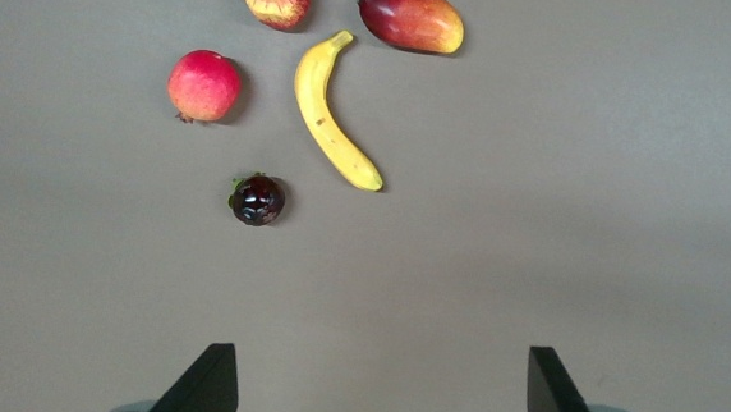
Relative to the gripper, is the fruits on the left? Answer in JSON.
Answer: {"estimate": true}
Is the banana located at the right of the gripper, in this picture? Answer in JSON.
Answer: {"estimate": false}
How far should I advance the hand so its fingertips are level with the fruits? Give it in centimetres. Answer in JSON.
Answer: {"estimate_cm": 41.1}
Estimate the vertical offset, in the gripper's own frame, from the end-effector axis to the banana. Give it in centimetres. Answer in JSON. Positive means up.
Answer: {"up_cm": 10.2}
